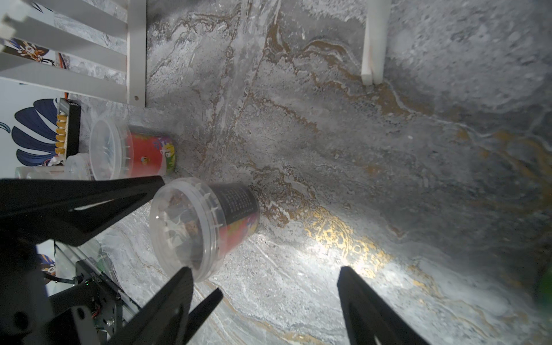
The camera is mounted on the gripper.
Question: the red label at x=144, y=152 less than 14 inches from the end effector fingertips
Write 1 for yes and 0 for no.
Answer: 1

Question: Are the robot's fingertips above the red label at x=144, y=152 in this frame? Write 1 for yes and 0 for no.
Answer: 0

